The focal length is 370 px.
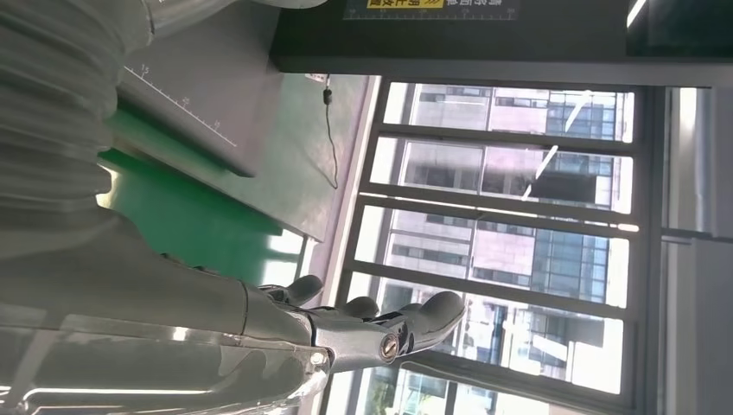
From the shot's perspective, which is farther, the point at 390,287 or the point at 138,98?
the point at 390,287

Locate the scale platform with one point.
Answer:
[200,105]

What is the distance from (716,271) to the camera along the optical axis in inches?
85.22

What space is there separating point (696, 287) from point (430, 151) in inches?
74.18

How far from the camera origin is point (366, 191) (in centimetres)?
304.0

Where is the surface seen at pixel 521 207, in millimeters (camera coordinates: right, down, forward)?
(1111, -32, 2634)

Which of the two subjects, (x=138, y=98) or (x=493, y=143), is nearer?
(x=138, y=98)

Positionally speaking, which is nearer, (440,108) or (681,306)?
(681,306)

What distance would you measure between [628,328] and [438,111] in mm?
2007

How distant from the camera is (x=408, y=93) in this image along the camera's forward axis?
3.198 m

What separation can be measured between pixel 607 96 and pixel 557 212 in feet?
3.073

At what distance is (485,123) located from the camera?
114.28 inches

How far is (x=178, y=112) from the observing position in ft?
1.090

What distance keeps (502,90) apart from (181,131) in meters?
3.014

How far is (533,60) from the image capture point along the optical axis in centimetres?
37.3

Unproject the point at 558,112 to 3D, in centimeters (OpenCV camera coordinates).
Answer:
(143.3, -73.7, 273.5)

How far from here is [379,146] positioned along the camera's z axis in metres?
3.130

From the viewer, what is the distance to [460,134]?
2918 millimetres
